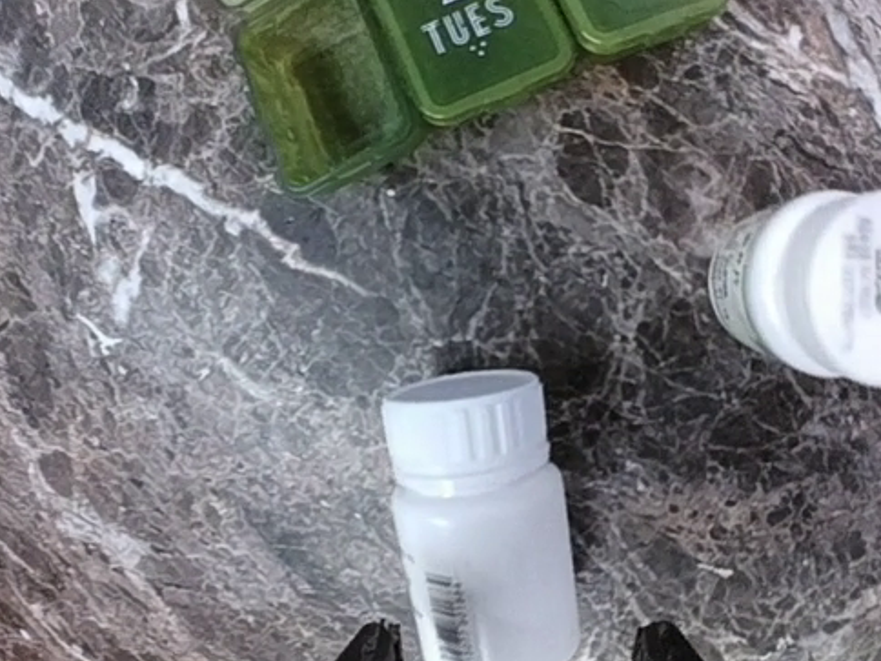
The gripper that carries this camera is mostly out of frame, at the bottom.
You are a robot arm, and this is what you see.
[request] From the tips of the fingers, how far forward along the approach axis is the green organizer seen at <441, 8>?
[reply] 4.8 centimeters
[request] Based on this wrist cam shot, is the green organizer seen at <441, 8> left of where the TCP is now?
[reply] Yes
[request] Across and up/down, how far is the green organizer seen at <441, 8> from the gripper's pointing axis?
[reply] 1.3 centimeters to the left and 9.6 centimeters up
